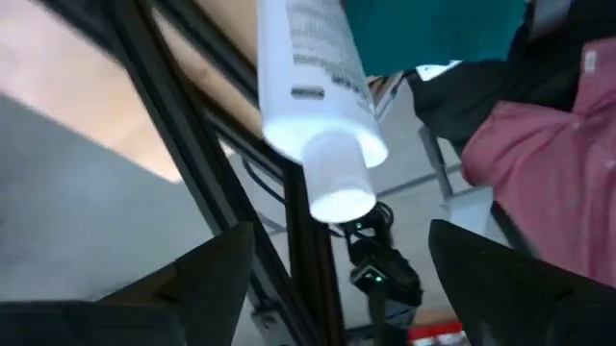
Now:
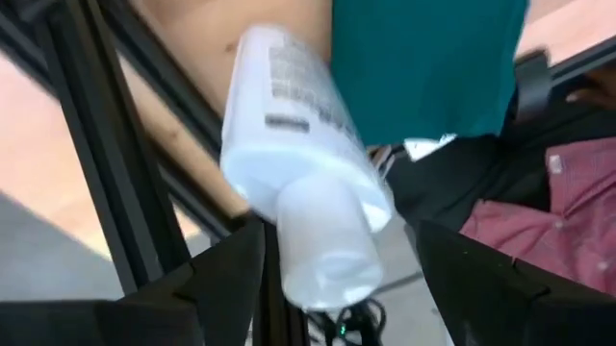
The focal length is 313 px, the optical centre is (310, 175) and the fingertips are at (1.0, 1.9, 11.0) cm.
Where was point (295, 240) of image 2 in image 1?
[316, 180]
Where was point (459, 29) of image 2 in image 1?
out of view
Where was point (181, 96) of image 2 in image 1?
[208, 39]
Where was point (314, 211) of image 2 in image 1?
[328, 160]
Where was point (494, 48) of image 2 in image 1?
out of view
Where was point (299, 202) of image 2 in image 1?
[318, 153]
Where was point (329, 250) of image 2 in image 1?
[338, 187]
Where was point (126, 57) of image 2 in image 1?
[158, 10]
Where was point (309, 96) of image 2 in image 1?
[323, 63]
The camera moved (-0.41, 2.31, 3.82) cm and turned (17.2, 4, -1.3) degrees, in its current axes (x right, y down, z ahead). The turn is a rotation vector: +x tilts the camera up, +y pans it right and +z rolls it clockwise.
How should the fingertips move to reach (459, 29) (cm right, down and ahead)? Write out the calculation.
Match in image 1: out of view, so can't triangulate
Estimated depth ≈ 21.5 cm
Right of the camera ≈ 10.4 cm
Down from the camera ≈ -10.2 cm
Offset = (right, down, depth) − fingertips = (10.4, -10.2, 21.5) − (1.0, 1.9, 11.0) = (9.4, -12.1, 10.5) cm
If I closed now, would that point be between the fingertips? no
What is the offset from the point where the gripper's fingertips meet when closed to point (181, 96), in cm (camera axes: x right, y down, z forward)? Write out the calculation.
Match in image 1: (208, 39)
Lens distortion: small
Corrected for the turn = (208, 39) rotated by (-17.2, -4, 1.3) degrees = (194, 136)
Disparity in y = 136 − 96 = 40 px
Pixels from centre = 136 − 175 = -39 px
Depth = (focal length × move down − pixels from centre × move ahead) / disparity = (313 × 2.31 − (-39) × 3.82) / 40 = (723.03 − (-148.98)) / 40 = 872.01 / 40 = 21.8 cm
Right of the camera ≈ -9.1 cm
Down from the camera ≈ -5.6 cm
Offset = (right, down, depth) − fingertips = (-9.1, -5.6, 21.8) − (1.0, 1.9, 11.0) = (-10.1, -7.5, 10.8) cm
If I closed now, would that point be between the fingertips? no
